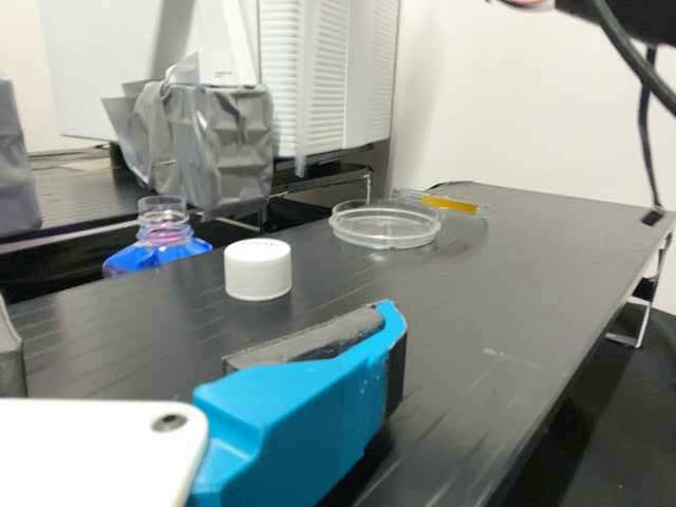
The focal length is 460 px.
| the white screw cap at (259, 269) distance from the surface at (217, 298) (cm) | 3.2 |
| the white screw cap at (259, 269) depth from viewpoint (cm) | 26.0 |
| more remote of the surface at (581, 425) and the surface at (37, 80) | surface at (37, 80) |
